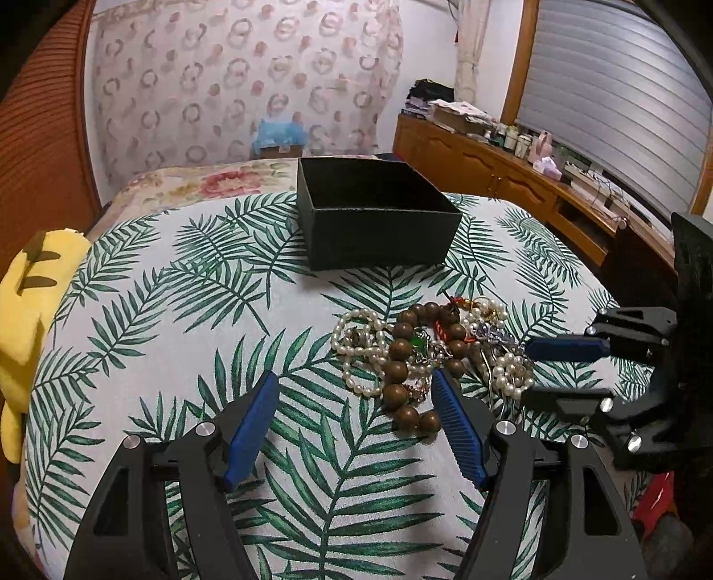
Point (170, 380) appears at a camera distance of 0.136 m.
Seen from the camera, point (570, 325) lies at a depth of 0.223 m.
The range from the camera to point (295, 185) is 1.030 m.
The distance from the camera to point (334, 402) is 0.147 m.
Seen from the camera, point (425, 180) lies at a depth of 0.260 m.
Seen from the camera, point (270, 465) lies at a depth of 0.116 m.
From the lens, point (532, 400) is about 0.127 m away.
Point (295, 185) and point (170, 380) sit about 1.048 m from each other.
